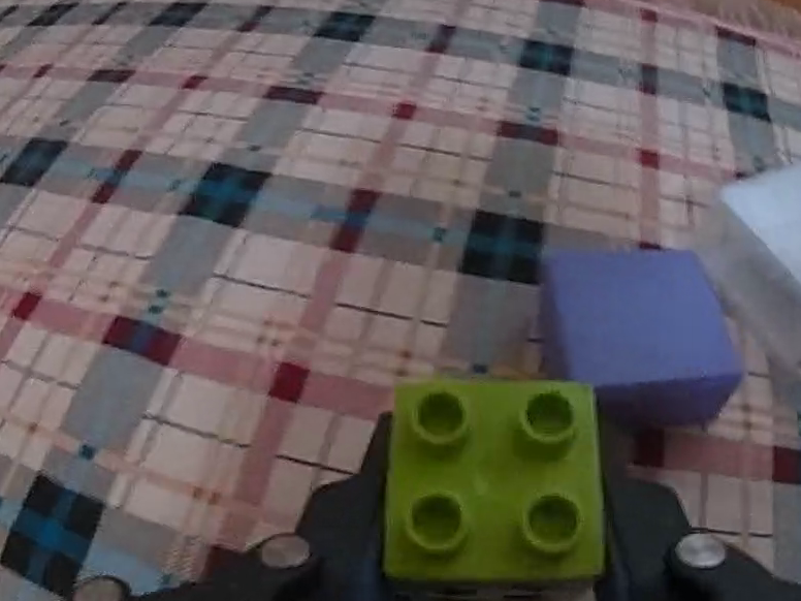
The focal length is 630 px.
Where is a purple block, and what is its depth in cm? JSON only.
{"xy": [638, 335], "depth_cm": 12.9}
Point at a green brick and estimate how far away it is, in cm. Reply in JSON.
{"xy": [491, 481], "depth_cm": 8.4}
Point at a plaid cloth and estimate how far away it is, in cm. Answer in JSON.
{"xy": [98, 238], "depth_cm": 15.7}
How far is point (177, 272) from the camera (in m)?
0.153
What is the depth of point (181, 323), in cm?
14.3
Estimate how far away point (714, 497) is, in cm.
12.9
